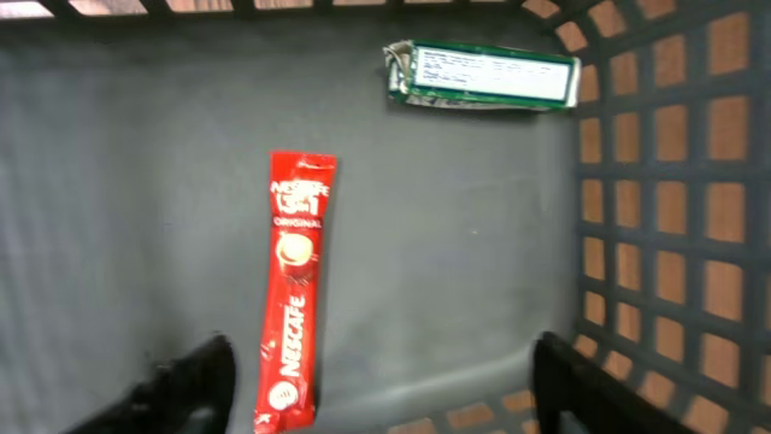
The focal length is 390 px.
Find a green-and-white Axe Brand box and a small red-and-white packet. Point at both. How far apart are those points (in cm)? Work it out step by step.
Green-and-white Axe Brand box: pixel (446, 74), depth ≈ 19.3 cm
Small red-and-white packet: pixel (301, 170), depth ≈ 21.0 cm
Offset in the image plane ≈ 8.8 cm
Depth offset = 21.0 − 19.3 = 1.7 cm
Straight-line distance = √(offset in the image plane² + depth offset²) = √(8.8² + 1.7²) = 9.0 cm
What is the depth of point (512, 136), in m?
0.235
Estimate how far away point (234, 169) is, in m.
0.211
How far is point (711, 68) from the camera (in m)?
0.159
